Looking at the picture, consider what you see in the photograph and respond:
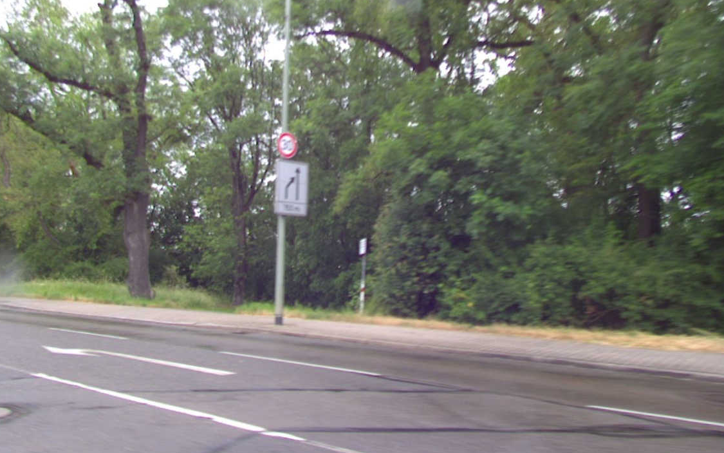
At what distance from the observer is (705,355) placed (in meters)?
10.4

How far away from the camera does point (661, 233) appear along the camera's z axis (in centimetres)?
1550

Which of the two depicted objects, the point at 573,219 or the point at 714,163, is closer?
the point at 714,163

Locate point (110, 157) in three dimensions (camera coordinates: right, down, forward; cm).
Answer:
(-1165, -310, 2892)

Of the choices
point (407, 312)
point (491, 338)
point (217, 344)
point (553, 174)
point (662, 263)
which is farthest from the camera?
point (407, 312)

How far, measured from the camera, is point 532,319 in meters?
15.2

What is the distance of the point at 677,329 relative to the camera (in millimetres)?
14284

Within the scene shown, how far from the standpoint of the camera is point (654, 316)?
46.1 feet

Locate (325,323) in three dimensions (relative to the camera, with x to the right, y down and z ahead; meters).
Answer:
(-0.88, 2.24, 15.09)

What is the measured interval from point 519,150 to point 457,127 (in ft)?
5.37

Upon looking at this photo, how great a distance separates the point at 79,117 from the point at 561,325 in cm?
2166

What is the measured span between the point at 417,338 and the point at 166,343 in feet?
15.5

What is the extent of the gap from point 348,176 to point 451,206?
17971mm

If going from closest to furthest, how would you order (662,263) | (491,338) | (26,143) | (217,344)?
(217,344), (491,338), (662,263), (26,143)

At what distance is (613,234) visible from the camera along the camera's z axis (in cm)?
1441

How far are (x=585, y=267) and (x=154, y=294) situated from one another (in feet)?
64.3

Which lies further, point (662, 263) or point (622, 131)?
point (622, 131)

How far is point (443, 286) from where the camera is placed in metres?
16.6

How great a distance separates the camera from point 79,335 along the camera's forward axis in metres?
12.0

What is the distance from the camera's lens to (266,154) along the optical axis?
49647mm

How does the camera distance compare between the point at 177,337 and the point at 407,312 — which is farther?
the point at 407,312

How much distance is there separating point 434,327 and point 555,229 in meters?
3.72

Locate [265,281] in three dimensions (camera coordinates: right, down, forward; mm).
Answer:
(-8737, 4833, 57233)
